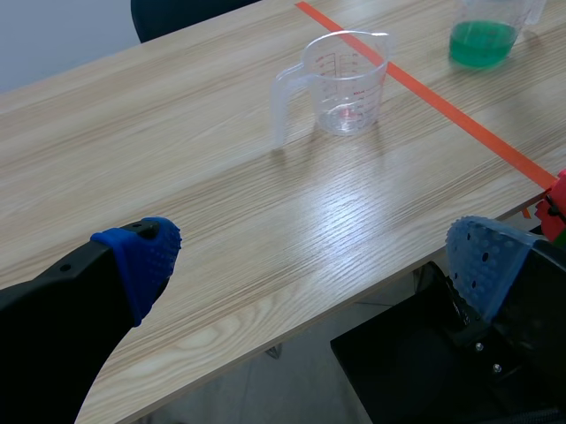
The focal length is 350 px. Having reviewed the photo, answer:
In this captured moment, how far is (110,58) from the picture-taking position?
601mm

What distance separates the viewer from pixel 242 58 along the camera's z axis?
1.776 ft

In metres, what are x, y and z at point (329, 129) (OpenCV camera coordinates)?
(0.051, -0.105, 0.408)

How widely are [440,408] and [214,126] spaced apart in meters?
0.474

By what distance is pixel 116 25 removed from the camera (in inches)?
33.55

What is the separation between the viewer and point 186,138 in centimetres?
44.4

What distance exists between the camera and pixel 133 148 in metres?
0.445

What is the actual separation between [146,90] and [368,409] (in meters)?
0.560

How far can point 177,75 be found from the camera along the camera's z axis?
538 mm

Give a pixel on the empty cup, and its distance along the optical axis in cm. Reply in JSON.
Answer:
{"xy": [342, 82], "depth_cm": 33.7}

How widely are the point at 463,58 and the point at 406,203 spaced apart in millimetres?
250

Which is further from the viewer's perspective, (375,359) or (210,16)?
(210,16)

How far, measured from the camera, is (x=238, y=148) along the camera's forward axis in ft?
1.376

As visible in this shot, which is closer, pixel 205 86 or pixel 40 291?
pixel 40 291

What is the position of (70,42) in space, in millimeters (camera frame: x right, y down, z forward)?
(-499, -408, 794)

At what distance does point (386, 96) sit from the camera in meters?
0.440

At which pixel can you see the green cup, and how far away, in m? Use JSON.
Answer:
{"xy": [483, 34], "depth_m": 0.417}

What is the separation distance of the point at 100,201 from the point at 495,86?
49.4 cm

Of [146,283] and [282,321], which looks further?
[282,321]
